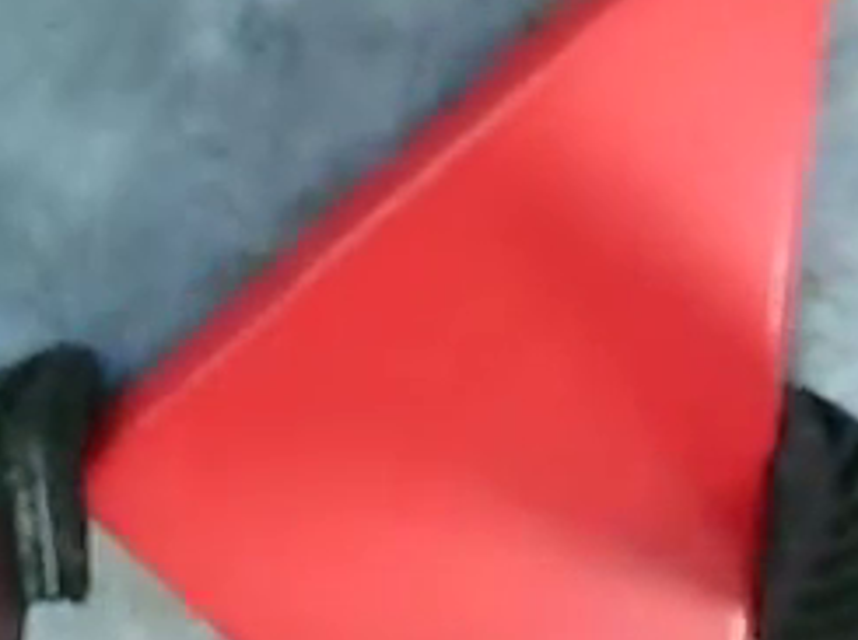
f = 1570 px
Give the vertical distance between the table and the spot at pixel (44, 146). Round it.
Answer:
0 centimeters
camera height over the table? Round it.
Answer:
11 centimeters
